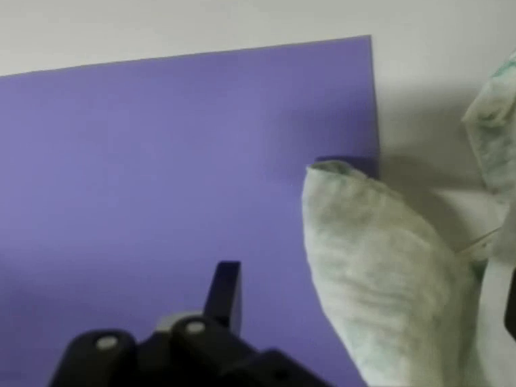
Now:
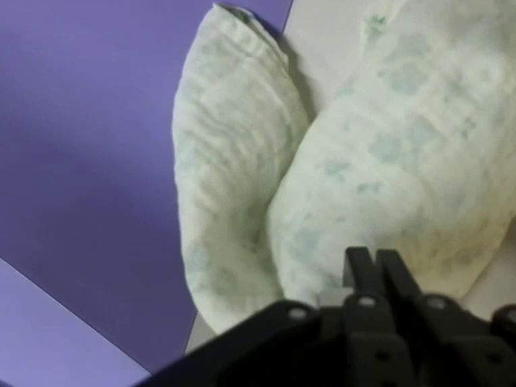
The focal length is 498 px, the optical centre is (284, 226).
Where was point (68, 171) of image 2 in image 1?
hidden
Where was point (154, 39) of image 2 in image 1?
[250, 224]
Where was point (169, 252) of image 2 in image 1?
out of view
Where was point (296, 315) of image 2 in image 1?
on the gripper
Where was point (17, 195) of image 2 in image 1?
out of view
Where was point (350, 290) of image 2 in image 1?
on the gripper
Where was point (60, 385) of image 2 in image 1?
out of view
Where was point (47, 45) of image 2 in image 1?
[153, 266]
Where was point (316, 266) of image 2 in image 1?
out of view
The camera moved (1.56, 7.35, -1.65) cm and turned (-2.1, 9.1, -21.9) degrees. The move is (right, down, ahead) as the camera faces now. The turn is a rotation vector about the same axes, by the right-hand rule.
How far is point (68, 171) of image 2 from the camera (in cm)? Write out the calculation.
In image 1: hidden, so can't triangulate
Depth by eye ~ 27.8 cm
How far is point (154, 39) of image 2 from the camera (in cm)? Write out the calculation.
In image 1: (250, 224)
Lens distortion: small
Without the rotation = (250, 224) rotated by (2.1, -9.1, 21.9) degrees = (178, 178)
Disparity in y = 178 - 39 = 139 px
Pixels from centre = 178 - 226 = -48 px
Depth = (focal length * move down - pixels from centre * move ahead) / disparity = (498 * 7.35 - (-48) * (-1.65)) / 139 = (3660.3 - 79.2) / 139 = 3581.1 / 139 = 25.8 cm
